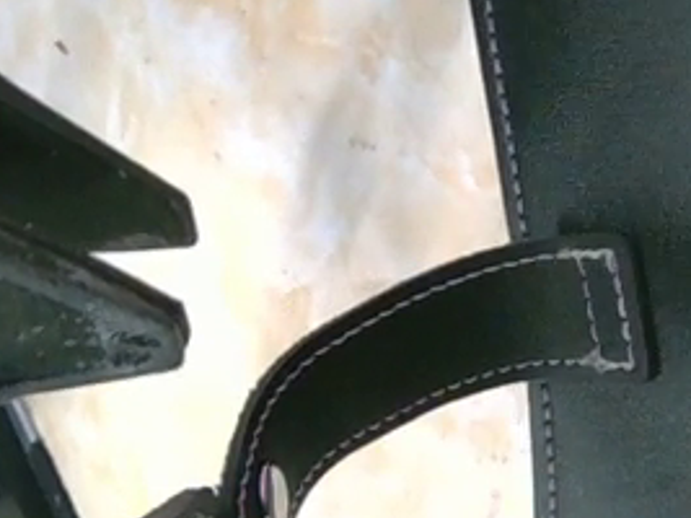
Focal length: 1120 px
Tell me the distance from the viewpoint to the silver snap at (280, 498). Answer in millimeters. 141 millimeters
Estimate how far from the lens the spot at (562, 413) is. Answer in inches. 6.6 inches
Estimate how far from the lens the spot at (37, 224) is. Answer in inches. 8.9 inches
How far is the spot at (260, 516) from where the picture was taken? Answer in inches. 5.5 inches
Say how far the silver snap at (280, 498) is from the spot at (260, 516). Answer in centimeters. 0.4 centimeters
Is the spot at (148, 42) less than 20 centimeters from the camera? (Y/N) N
